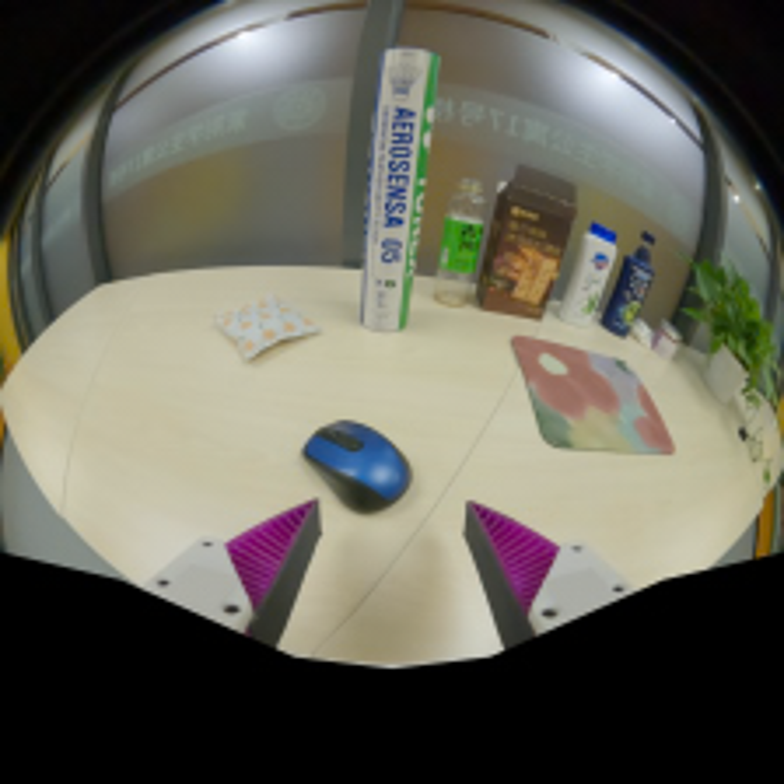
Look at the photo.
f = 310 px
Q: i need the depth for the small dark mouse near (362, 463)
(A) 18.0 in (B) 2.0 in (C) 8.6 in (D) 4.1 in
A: C
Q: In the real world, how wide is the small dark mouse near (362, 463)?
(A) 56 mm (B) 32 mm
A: A
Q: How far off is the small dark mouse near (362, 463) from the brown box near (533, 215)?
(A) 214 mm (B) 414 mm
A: B
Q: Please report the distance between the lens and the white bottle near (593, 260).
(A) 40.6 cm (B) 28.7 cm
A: A
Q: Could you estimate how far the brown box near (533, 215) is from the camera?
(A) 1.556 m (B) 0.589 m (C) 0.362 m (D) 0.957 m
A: C
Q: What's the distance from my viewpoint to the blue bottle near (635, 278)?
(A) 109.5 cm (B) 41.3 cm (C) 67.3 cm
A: B
